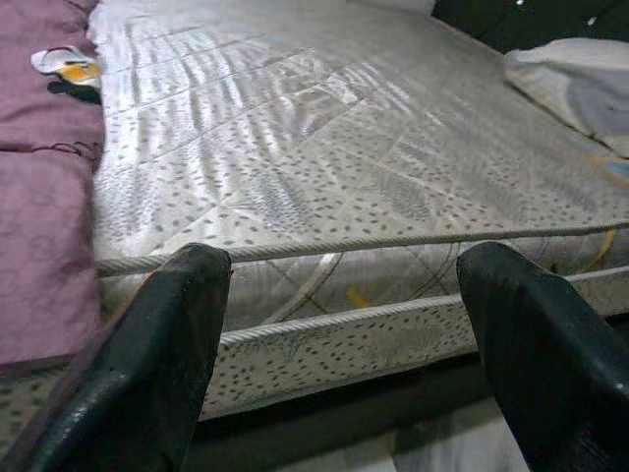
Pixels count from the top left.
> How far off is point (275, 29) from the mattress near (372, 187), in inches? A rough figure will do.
about 25 inches
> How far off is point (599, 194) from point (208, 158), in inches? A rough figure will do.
about 23 inches
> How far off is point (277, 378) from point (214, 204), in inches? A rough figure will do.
about 7 inches
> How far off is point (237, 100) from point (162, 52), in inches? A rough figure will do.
about 7 inches
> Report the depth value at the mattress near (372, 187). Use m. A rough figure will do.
about 0.47 meters
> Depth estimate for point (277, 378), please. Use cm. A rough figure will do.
about 41 centimeters
